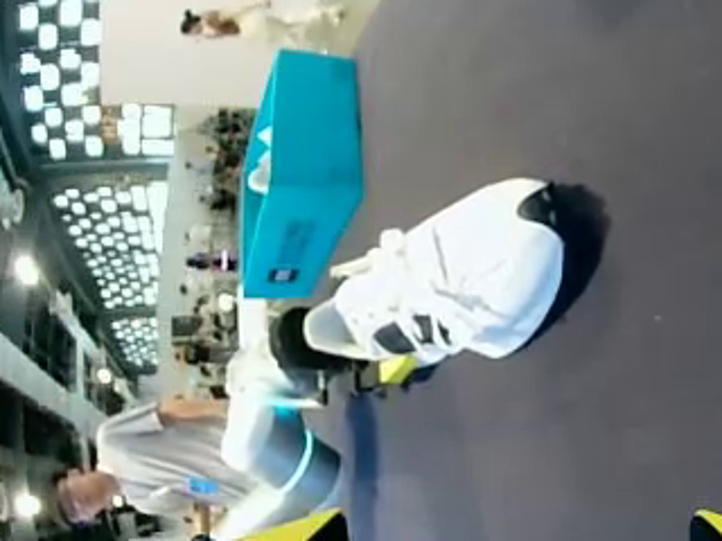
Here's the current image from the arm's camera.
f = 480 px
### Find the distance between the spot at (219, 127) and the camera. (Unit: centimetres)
701.1cm.

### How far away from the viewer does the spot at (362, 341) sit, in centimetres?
40.4cm.

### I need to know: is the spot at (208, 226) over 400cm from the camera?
Yes.

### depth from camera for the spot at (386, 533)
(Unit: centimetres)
60.8cm.

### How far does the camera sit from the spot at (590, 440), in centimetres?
26.5cm.

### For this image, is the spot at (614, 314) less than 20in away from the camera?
Yes.

